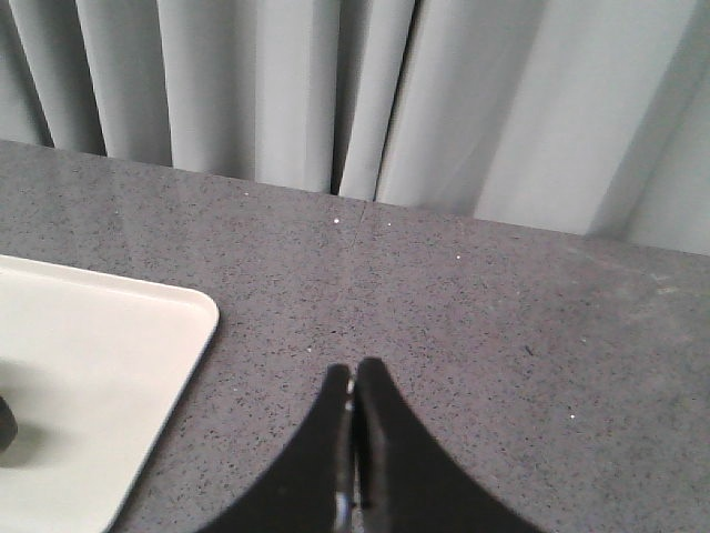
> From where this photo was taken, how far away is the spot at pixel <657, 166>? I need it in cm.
It's roughly 59.4 cm from the lens.
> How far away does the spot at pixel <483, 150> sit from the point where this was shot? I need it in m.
Roughly 0.609 m.
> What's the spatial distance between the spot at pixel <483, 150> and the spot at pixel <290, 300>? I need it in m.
The distance is about 0.285 m.
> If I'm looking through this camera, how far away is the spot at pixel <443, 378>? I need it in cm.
Somewhere near 42.7 cm.
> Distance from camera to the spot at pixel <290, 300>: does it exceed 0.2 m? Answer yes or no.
Yes.
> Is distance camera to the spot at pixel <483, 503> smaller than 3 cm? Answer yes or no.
No.
